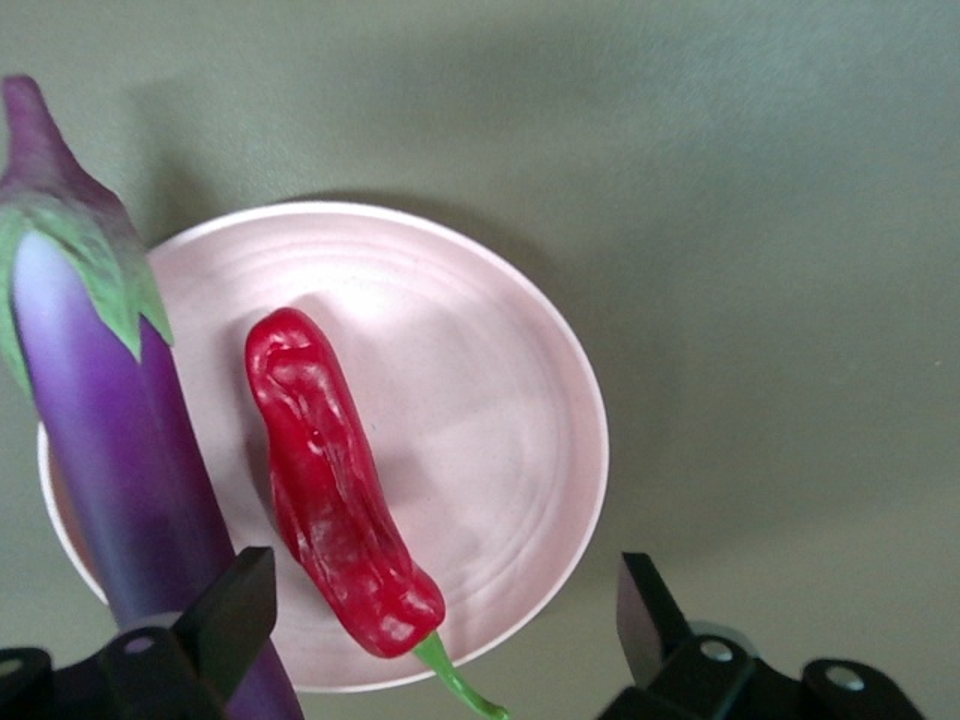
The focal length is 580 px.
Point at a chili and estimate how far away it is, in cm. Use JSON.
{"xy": [333, 486], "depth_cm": 20.4}
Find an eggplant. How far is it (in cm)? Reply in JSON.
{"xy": [105, 422], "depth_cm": 15.7}
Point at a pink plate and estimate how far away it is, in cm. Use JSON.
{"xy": [495, 390], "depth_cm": 22.7}
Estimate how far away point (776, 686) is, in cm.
10.2
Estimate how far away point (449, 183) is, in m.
0.207
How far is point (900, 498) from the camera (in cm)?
28.2
